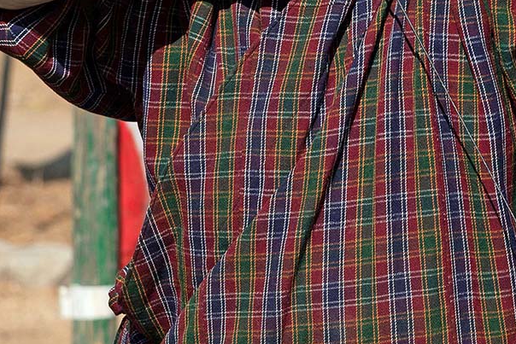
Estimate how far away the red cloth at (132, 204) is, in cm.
782.0
